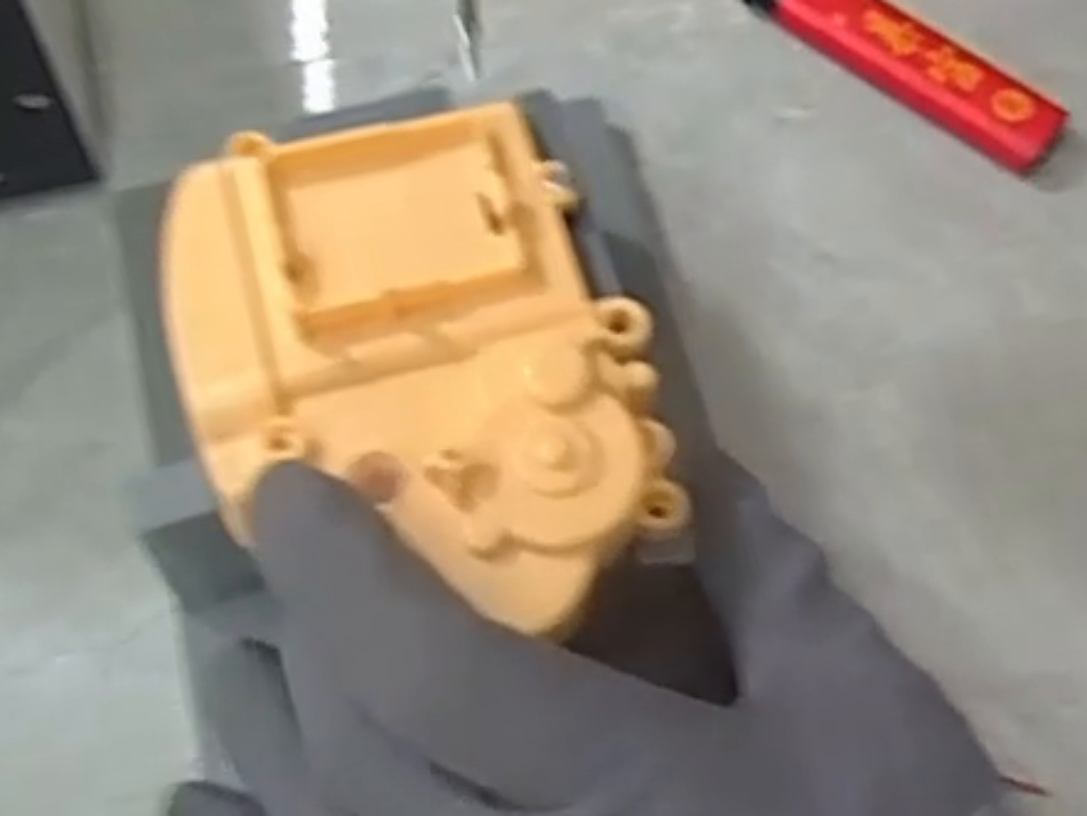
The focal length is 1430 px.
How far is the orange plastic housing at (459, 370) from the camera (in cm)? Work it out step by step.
Edge pixels: (509, 100), (509, 629)
Actual size ≈ 8.7 cm
Size in pixels = 629 − 100 = 529 px
Distance from the camera = focal length × actual size ÷ size in pixels = 1430 × 8.7 ÷ 529 = 23.5 cm
